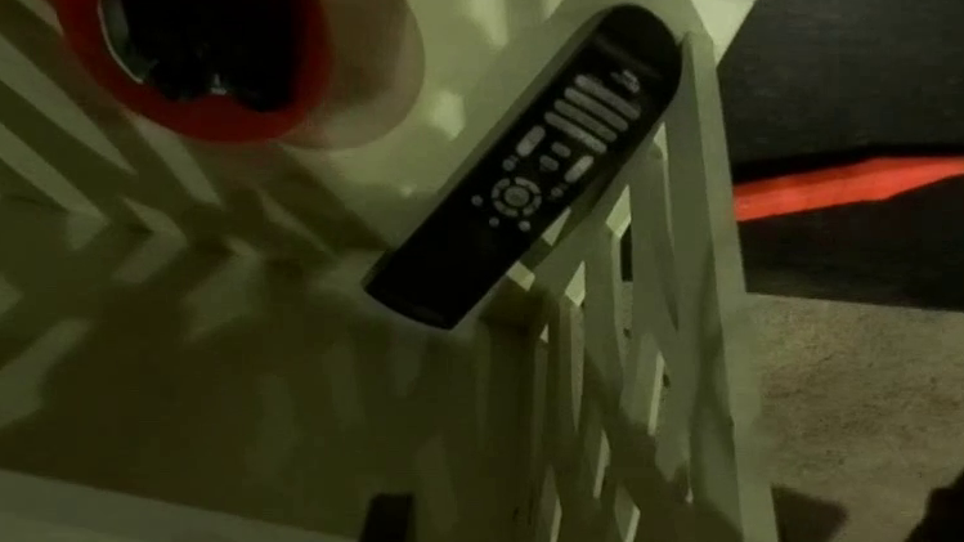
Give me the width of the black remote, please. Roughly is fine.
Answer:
53 mm.
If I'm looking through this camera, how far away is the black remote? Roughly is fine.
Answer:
489 mm.
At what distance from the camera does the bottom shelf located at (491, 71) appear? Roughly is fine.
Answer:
470 mm.
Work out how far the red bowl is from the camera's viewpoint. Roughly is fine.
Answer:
444 mm.
